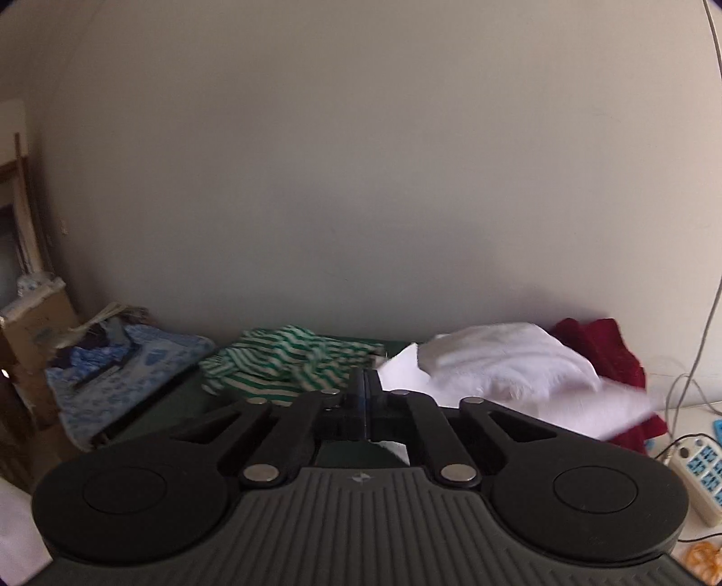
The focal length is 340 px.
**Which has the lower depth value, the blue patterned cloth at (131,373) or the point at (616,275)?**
the point at (616,275)

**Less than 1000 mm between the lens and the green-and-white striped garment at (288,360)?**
yes

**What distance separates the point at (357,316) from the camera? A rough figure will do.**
about 67 cm

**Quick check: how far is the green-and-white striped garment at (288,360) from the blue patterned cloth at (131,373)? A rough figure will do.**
about 54 cm

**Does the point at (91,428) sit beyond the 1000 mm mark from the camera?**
no

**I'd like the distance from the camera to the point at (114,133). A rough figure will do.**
about 77 cm

